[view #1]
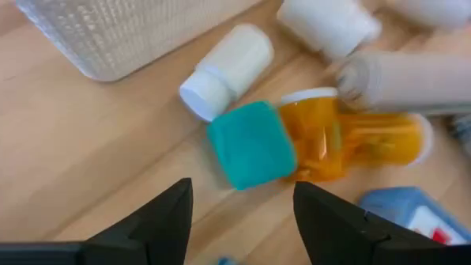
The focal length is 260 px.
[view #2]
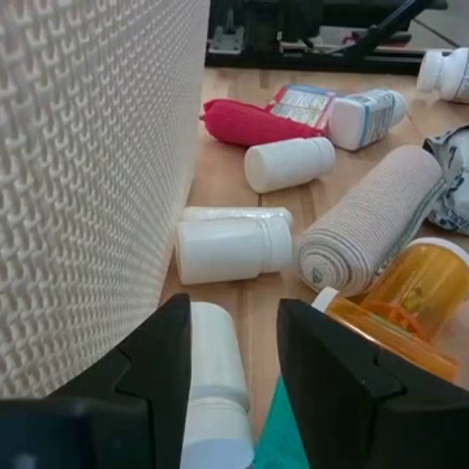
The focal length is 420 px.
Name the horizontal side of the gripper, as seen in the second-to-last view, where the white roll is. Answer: Right
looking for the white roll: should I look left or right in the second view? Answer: Right
